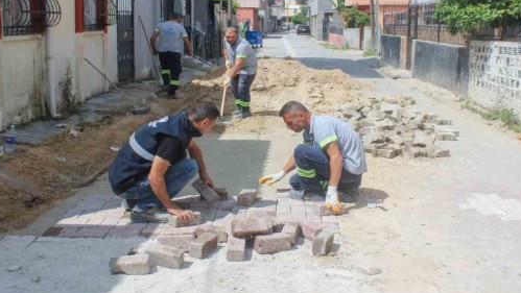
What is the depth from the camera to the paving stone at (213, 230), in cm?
474.6
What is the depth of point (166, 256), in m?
4.27
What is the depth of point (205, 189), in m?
5.61
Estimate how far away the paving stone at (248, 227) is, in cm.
464.1
